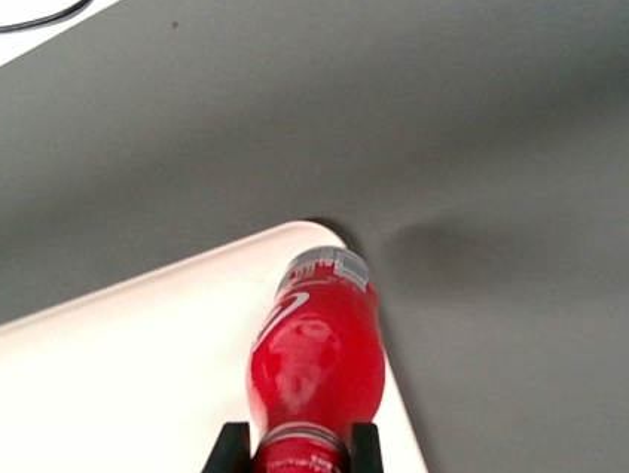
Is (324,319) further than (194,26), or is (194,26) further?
(194,26)

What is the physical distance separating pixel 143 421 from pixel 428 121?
11.80 inches

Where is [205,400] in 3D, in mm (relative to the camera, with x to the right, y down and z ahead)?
(-79, 120, 416)

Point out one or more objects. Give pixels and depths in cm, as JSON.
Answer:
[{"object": "coke bottle", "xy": [314, 363], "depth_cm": 17.9}, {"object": "tray", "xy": [70, 408], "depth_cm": 44.0}]

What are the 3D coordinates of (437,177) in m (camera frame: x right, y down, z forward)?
(0.080, -0.038, 0.371)

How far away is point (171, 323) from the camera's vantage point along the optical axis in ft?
1.37

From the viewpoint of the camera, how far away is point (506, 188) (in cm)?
36.3

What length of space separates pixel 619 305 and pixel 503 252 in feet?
0.26

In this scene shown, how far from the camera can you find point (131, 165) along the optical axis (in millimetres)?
411

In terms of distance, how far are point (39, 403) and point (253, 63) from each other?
307mm

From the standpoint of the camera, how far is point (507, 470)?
1.244 feet

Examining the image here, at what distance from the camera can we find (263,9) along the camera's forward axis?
1.258ft

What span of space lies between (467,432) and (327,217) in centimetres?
17.4

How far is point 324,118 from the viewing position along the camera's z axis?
382mm

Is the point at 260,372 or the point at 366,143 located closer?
the point at 260,372

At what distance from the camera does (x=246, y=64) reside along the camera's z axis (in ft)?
1.28

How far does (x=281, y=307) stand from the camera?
0.704ft

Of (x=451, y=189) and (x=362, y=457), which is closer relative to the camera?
(x=362, y=457)
